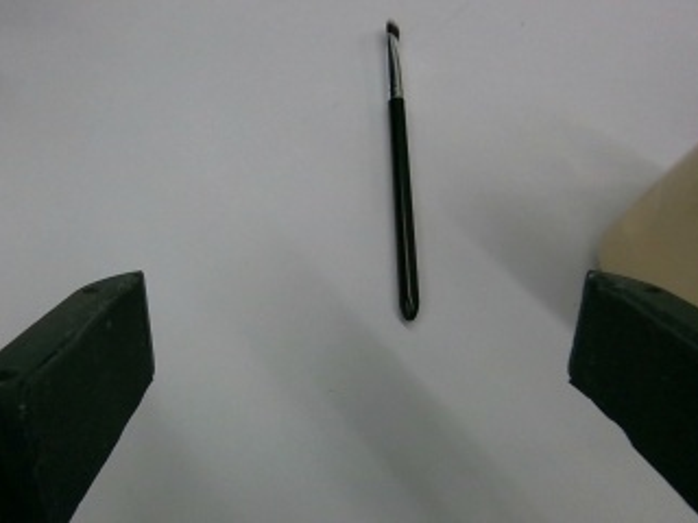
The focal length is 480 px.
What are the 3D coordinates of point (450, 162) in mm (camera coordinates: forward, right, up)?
(204, 43, 42)

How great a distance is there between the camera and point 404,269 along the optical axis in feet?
0.576

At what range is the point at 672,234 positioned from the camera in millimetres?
146

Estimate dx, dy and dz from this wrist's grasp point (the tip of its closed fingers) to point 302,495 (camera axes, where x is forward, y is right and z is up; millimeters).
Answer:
(27, -16, -63)

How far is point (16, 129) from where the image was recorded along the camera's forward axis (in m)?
0.189

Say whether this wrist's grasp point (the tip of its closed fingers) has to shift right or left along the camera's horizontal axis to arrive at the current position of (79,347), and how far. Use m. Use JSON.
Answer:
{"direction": "left", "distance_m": 0.041}

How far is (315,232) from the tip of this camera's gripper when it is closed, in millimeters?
73

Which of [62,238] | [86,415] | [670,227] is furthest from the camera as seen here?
[62,238]

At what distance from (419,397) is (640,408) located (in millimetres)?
82

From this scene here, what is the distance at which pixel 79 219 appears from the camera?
0.569 ft

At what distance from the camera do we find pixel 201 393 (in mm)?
150

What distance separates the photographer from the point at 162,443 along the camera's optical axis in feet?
0.465

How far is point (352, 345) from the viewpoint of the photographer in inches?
6.41

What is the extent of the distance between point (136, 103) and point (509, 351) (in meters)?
0.183

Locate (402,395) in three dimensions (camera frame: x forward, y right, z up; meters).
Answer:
(0.157, 0.017, -0.044)

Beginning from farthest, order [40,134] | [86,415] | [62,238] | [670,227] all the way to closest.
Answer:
1. [40,134]
2. [62,238]
3. [670,227]
4. [86,415]

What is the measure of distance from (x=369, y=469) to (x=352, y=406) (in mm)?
19

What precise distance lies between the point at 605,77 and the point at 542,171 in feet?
0.242

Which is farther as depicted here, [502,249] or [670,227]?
[502,249]

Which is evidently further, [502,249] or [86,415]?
[502,249]

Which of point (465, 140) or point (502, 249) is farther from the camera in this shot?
point (465, 140)

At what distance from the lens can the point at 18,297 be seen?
0.157 m

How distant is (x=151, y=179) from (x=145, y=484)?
4.41 inches

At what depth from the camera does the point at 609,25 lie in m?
0.257

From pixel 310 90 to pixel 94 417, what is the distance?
0.179m

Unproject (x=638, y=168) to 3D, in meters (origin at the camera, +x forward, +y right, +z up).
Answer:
(0.212, 0.125, 0.040)

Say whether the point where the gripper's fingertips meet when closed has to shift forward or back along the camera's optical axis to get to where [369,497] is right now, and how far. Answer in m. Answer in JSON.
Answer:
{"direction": "forward", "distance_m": 0.029}
